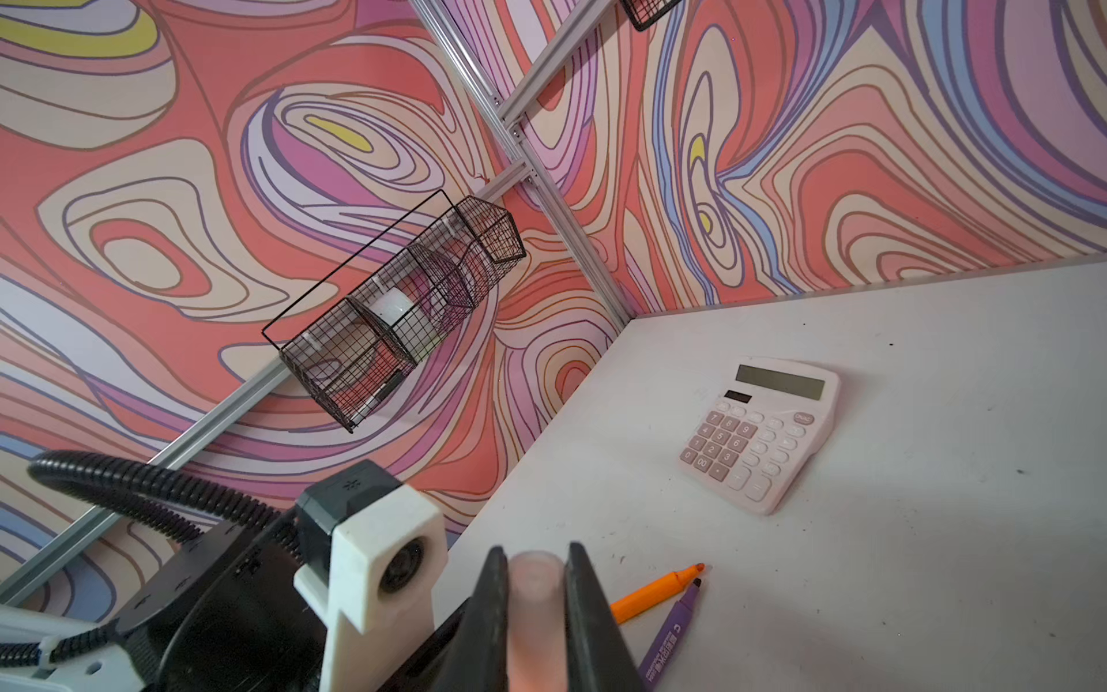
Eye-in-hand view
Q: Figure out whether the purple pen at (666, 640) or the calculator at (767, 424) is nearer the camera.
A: The purple pen.
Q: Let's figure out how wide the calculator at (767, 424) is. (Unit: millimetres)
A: About 112 mm.
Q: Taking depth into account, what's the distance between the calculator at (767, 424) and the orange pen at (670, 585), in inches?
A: About 6.9 in.
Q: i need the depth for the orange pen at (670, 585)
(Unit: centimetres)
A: About 34.5 cm.
